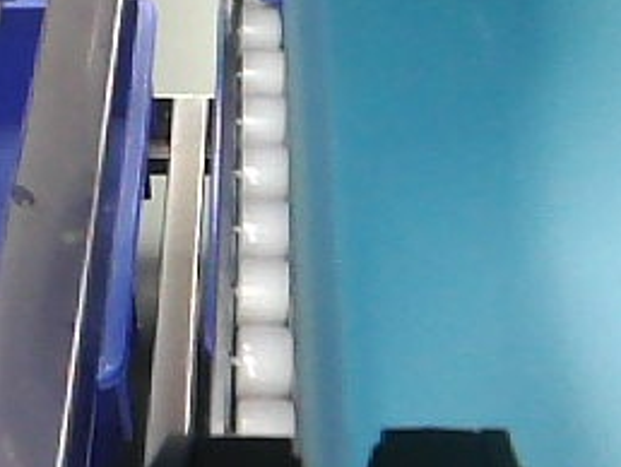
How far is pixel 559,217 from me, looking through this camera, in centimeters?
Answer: 22.0cm
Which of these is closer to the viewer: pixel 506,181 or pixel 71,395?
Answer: pixel 506,181
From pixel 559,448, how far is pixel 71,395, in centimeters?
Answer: 26.6cm
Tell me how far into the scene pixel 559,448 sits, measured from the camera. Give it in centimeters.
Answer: 21.1cm
